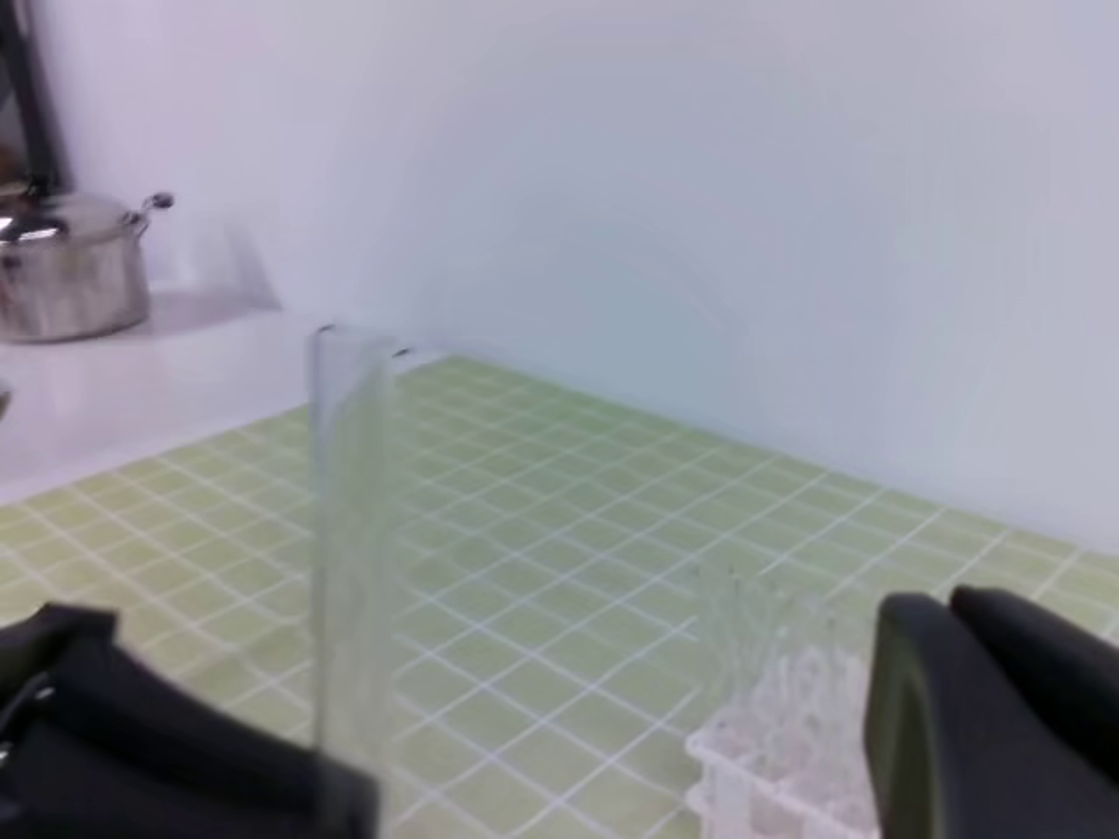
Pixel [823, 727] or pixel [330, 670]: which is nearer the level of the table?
Pixel [330, 670]

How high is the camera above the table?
36.3 centimetres

